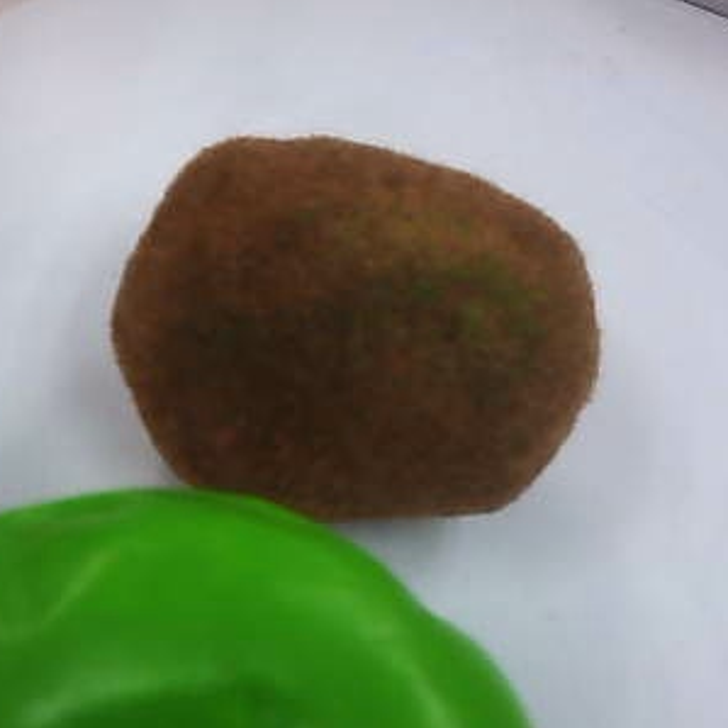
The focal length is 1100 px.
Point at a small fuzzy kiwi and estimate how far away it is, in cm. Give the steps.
Pixel: (359, 332)
Opposite edges: (125, 273), (587, 396)
Span in pixels = sqrt((587 - 125)^2 + (396 - 273)^2) = 478 px
True span ≈ 6.6 cm
Depth = focal length * true span / span in pixels = 1100 * 6.6 / 478 = 15.2 cm
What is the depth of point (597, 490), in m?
0.194
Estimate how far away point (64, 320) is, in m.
0.197
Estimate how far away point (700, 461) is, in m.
0.200
